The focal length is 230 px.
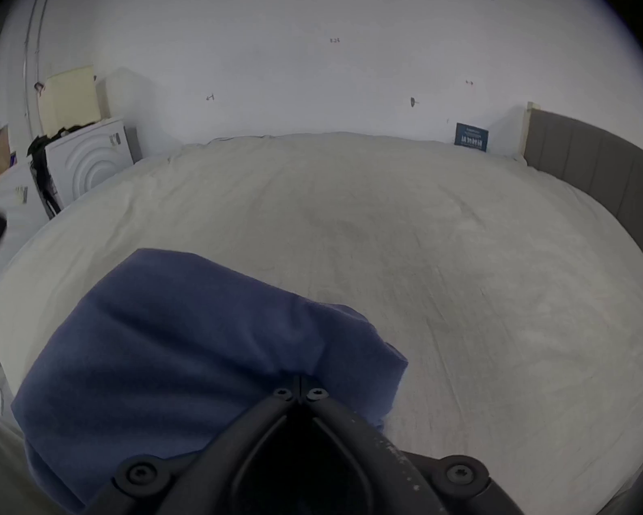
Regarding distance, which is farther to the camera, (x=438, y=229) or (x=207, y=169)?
(x=207, y=169)

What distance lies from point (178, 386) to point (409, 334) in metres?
0.140

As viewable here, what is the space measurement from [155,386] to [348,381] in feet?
0.312

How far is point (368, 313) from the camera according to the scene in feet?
0.511

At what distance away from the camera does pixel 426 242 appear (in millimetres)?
222

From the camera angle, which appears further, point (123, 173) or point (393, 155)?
point (123, 173)

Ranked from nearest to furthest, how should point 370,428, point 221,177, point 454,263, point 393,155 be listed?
point 370,428 < point 454,263 < point 221,177 < point 393,155

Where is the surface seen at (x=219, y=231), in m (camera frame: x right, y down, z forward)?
(-0.115, -0.031, 0.243)

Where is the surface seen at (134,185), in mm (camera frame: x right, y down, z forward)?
(-504, -212, 476)

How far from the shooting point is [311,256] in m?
0.205

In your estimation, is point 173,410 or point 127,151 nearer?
point 173,410

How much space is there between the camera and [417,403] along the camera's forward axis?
104 mm

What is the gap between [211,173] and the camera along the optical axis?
44.1 centimetres

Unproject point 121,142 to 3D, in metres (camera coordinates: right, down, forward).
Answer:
(-1.161, -0.724, 0.911)

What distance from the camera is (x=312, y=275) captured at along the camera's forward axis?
0.612ft

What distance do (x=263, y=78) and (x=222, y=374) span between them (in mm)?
1208

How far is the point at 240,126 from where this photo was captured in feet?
3.328

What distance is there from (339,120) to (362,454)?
1.138 meters

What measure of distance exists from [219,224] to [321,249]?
0.133 m

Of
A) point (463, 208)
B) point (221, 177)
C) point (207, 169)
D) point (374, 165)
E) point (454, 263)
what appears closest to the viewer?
point (454, 263)

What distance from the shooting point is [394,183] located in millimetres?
350

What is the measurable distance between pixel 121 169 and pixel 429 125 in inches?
65.86

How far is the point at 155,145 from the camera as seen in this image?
1100mm
